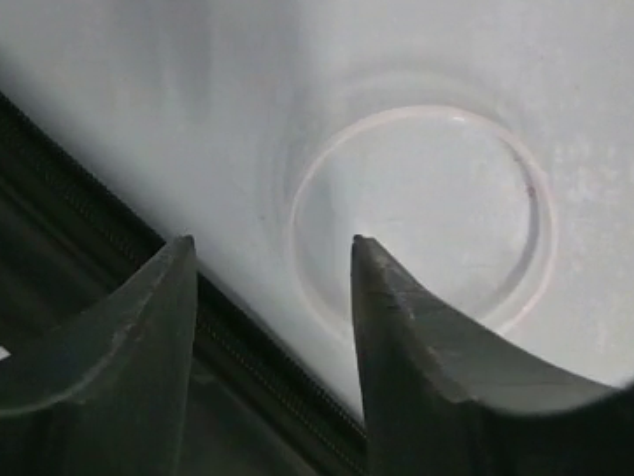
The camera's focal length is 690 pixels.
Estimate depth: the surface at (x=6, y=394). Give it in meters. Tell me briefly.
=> The camera sees the surface at (x=6, y=394) at a depth of 0.070 m.
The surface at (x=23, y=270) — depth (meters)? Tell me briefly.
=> Relative to the camera, the surface at (x=23, y=270) sits at a depth of 0.180 m.
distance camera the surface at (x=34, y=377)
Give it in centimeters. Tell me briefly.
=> Relative to the camera, the surface at (x=34, y=377) sits at a depth of 7.8 cm.
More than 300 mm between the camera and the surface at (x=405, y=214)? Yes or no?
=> no
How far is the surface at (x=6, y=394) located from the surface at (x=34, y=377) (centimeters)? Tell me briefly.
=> The distance from the surface at (x=6, y=394) to the surface at (x=34, y=377) is 0.8 cm.
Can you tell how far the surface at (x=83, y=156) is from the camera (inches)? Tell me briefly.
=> The camera is separated from the surface at (x=83, y=156) by 6.8 in.
